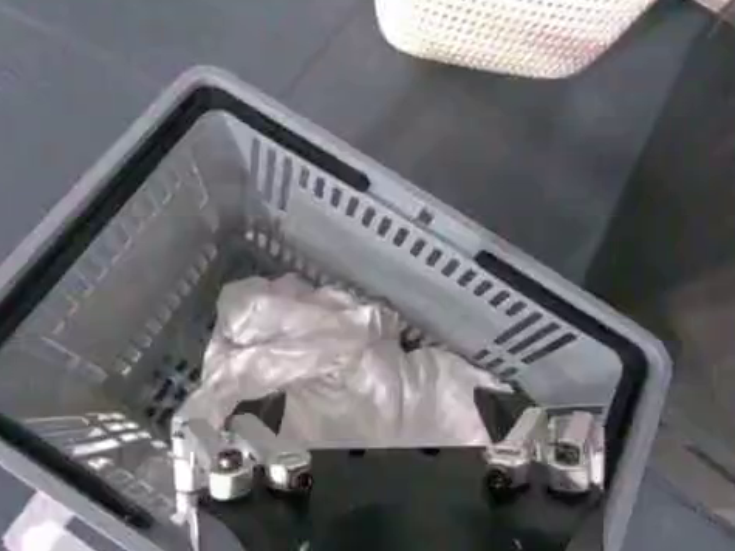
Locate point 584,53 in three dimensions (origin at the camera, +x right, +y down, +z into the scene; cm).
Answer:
(28.3, -29.0, 67.2)

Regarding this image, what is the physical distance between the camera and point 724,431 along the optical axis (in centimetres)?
43.0

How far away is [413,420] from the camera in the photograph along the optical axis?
19.28 inches

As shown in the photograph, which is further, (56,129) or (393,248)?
(56,129)

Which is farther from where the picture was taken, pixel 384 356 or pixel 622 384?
pixel 384 356

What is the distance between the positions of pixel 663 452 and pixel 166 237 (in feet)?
1.744

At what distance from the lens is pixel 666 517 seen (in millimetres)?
556

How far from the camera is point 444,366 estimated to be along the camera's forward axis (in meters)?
0.510

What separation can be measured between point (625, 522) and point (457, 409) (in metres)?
0.191

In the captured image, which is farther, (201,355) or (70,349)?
(201,355)

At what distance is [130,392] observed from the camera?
499 millimetres

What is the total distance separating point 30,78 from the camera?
65.4 centimetres

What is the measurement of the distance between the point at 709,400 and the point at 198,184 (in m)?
0.467

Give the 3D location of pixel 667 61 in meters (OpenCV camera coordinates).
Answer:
(0.480, -0.343, 0.822)

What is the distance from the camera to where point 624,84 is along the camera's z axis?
31.19 inches

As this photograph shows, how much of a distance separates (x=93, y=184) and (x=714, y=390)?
49.3cm

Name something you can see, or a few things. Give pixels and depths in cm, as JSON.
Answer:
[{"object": "crumpled pale cloth", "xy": [333, 366], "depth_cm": 47.2}]

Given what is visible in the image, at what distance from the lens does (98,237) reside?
0.364 meters
